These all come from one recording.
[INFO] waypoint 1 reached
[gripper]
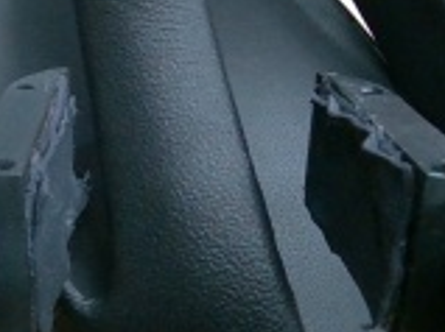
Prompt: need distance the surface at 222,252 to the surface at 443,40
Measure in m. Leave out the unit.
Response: 0.122

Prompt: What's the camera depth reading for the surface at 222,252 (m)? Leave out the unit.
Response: 0.088

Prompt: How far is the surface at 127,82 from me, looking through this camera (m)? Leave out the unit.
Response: 0.093

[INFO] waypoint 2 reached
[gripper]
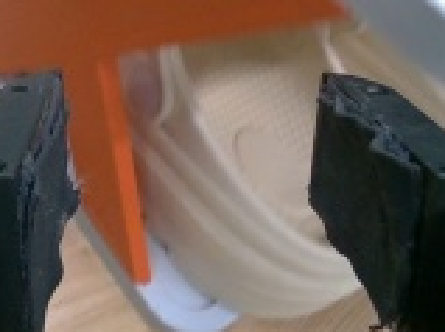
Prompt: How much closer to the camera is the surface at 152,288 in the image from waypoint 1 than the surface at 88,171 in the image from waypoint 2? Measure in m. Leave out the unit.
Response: 0.129

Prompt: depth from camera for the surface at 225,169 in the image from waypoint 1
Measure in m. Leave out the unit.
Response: 0.091

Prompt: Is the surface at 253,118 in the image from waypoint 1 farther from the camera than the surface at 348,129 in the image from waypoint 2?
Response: Yes.

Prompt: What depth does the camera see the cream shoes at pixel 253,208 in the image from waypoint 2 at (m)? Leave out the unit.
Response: 0.203

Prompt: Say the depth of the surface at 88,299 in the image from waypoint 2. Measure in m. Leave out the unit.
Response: 0.230

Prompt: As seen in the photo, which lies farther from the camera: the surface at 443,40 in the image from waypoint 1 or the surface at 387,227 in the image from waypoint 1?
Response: surface at 443,40 in the image from waypoint 1

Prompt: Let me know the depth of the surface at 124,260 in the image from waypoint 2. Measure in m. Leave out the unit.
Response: 0.227

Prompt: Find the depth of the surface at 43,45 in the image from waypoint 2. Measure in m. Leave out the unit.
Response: 0.202

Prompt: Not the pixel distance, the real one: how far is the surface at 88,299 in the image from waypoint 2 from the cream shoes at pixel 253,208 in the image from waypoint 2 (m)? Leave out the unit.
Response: 0.076

